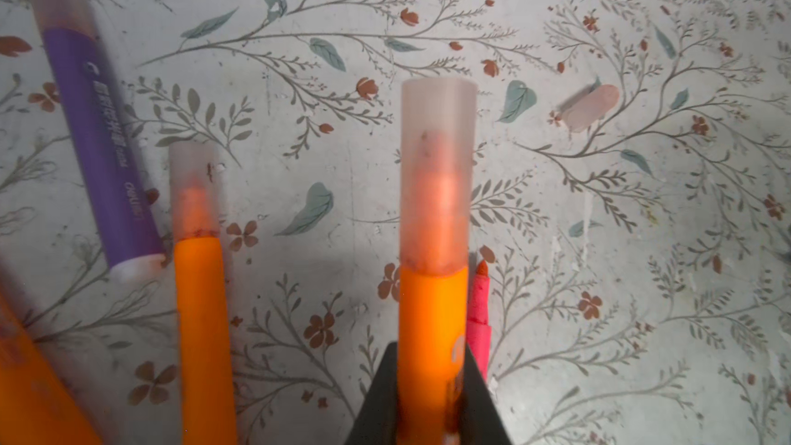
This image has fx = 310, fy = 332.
* **depth of the translucent pinkish pen cap near (192,157):** 12.2cm
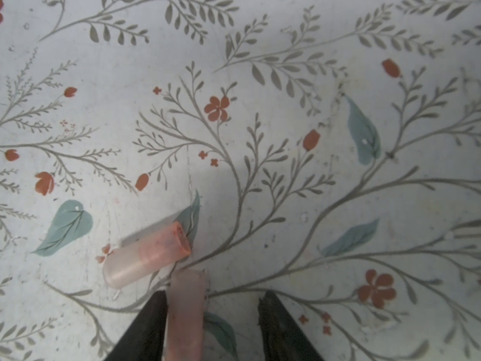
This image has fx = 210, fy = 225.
* **depth of the pale pink pen cap near (134,261):** 9.6cm
